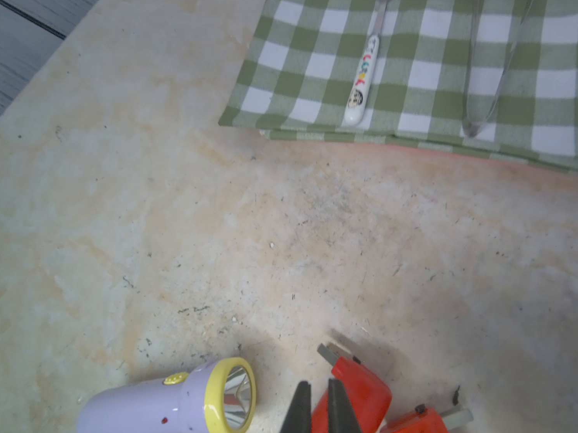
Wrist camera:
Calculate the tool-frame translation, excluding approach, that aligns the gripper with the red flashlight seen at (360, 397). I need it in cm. right: 2.2 cm / down: 5.7 cm
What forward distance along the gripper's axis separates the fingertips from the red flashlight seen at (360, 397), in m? 0.035 m
